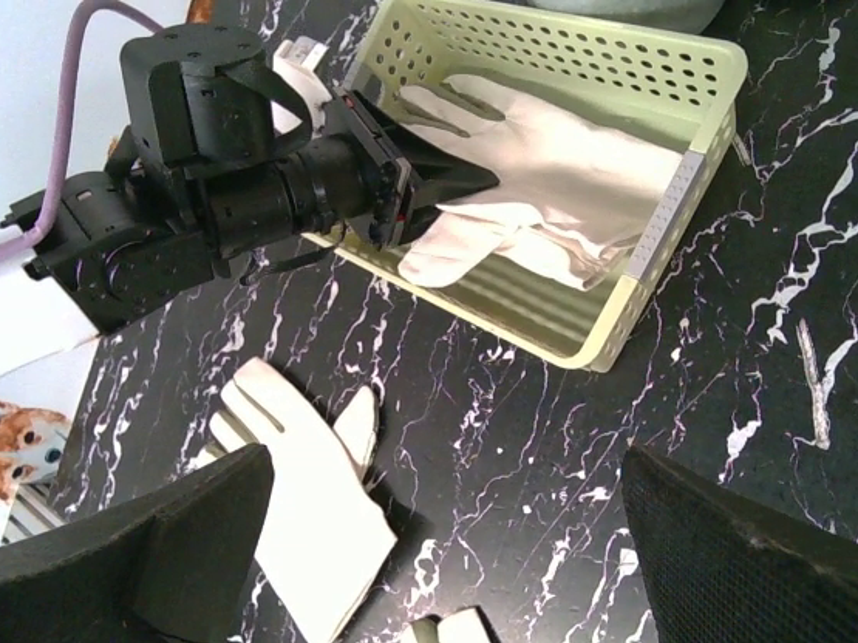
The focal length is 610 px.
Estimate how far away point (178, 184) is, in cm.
32.4
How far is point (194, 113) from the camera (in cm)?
31.3
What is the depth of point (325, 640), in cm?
49.5
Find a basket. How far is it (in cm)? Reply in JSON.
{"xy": [663, 85], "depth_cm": 40.4}
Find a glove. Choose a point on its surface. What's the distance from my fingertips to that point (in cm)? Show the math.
Where the fingertips would meet: pixel (446, 457), depth ≈ 14.9 cm
Glove: pixel (326, 540), depth ≈ 51.6 cm
Ahead = object depth - fingertip depth = 51.6 - 14.9 = 36.7 cm
Right of the fingertips ≈ -10.8 cm
Down from the fingertips ≈ 11.9 cm
Straight-line distance = √(ahead² + right² + down²) = √(36.7² + (-10.8)² + 11.9²) = 40.1 cm
